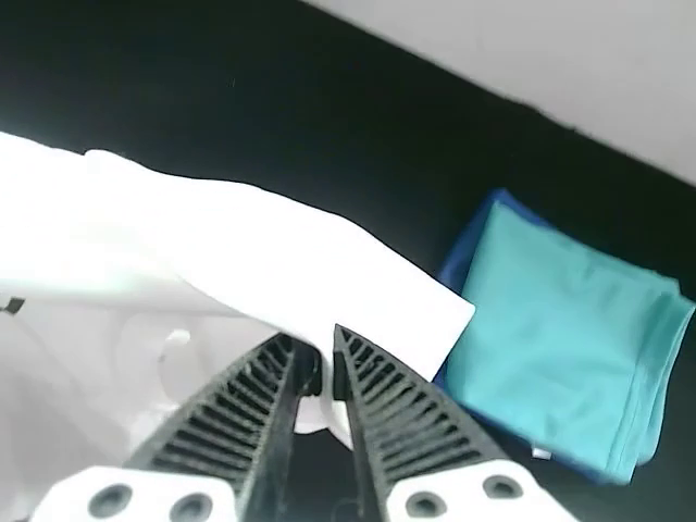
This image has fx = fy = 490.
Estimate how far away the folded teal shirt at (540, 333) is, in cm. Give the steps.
Real span ≈ 17.6 cm
Edges: (442, 282), (665, 400)
Apparent span = √((665 − 442)² + (400 − 282)²) = 252 px
Distance from the camera = focal length × real span ÷ apparent span = 490 × 17.6 ÷ 252 = 34.2 cm
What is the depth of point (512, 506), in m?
0.073
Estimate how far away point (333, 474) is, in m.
0.330
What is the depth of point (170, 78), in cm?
39.7
